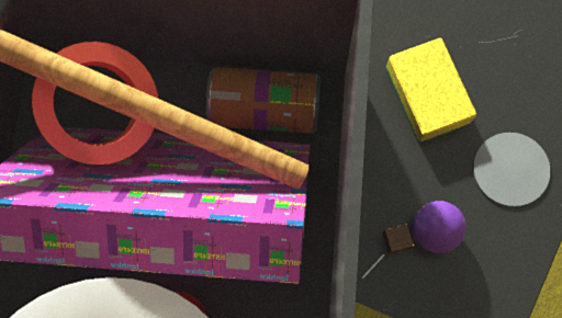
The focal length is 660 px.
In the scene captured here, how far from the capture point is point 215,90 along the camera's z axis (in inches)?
28.20

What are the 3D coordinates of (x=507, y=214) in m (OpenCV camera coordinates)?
(0.257, 0.063, 0.741)

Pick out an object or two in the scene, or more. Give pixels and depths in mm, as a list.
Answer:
- hammer (91, 84): 571 mm
- can (263, 100): 714 mm
- coaster (512, 169): 751 mm

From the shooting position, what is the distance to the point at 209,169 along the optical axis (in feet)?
2.130

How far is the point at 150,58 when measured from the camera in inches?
31.21

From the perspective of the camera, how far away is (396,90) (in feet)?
2.552

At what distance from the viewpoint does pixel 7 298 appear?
0.728 m

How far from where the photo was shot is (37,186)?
59.1 centimetres

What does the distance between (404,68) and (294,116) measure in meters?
0.143

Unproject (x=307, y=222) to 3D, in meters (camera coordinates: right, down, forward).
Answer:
(0.030, 0.071, 0.742)

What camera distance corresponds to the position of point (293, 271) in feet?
1.843

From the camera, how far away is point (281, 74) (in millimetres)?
729
